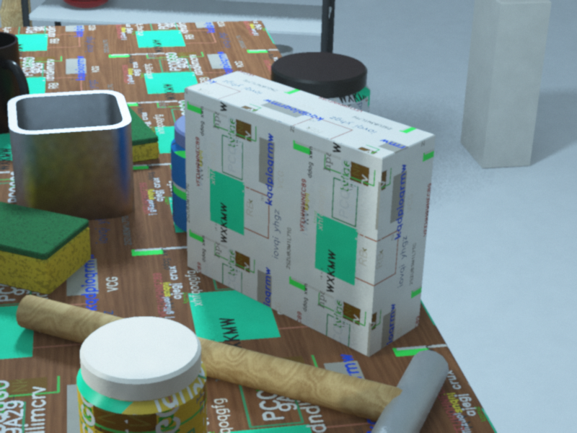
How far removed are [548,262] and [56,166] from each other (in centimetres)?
191.4

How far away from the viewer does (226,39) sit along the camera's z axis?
1.49 meters

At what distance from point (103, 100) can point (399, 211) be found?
1.275 ft

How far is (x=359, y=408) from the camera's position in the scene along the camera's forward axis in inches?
28.15

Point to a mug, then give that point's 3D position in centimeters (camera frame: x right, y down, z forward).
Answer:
(10, 76), at (-29.4, -14.7, 114.6)

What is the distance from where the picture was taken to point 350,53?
413.6 centimetres

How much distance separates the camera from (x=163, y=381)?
0.59 metres

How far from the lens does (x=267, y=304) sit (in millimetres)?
853

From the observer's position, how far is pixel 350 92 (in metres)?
0.89

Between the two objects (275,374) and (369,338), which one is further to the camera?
(369,338)

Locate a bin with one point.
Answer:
[73,156]

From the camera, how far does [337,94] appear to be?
2.897 ft

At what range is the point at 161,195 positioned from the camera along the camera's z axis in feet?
3.40

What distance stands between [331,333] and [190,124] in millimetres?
196

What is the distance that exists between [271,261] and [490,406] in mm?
1394

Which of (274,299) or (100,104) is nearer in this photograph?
(274,299)

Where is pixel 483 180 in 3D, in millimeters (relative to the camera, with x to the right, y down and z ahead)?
(557, -104, 3099)

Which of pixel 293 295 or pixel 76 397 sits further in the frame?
pixel 293 295

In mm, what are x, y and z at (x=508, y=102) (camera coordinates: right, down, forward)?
(627, -323, 3089)
